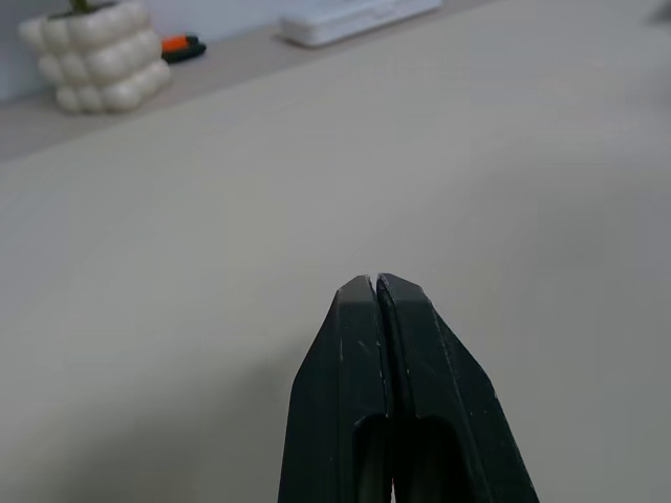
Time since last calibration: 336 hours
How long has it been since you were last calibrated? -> 336 hours
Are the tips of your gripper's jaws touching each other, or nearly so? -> Yes, the tips of my jaws are together.
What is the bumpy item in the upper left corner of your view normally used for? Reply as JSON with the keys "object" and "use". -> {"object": "plant pot", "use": "holding a plant"}
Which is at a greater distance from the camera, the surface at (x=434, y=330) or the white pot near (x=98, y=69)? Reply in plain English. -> I think the white pot near (x=98, y=69).
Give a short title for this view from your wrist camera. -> Dark gripper above a pale surface
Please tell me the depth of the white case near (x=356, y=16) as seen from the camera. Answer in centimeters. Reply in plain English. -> Approximately 44 cm.
